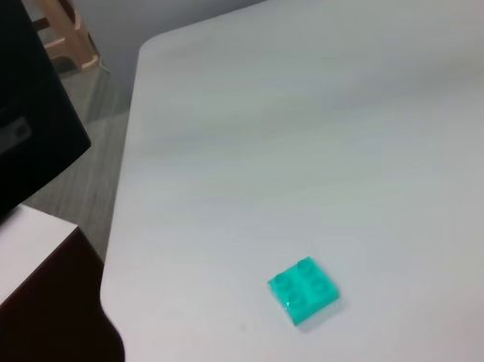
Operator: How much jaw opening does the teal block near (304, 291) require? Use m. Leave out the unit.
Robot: 0.03
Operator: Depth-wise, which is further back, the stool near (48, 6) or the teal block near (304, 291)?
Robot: stool
